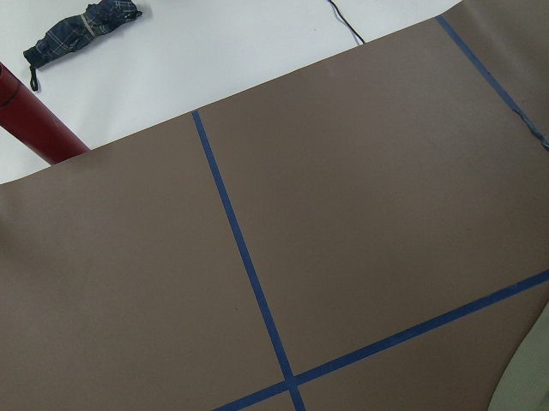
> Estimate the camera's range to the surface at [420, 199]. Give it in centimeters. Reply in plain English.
The camera is 49.3 cm from the surface at [420, 199].
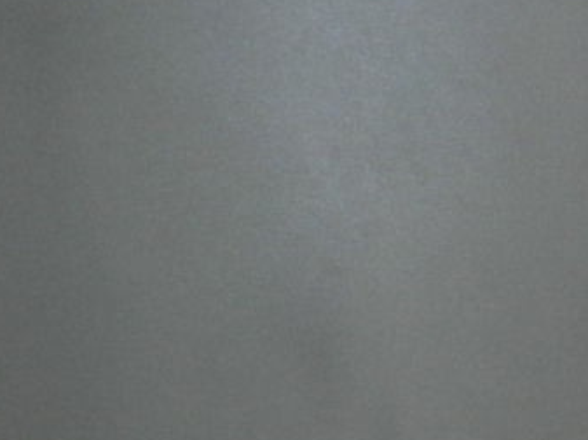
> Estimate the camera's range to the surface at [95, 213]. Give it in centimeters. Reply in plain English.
The camera is 28.7 cm from the surface at [95, 213].
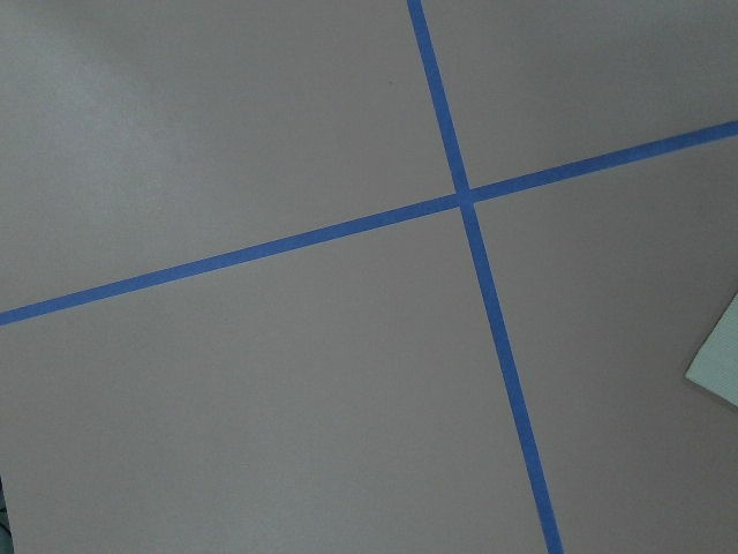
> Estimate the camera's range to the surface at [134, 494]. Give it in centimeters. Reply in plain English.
The camera is 40.2 cm from the surface at [134, 494].
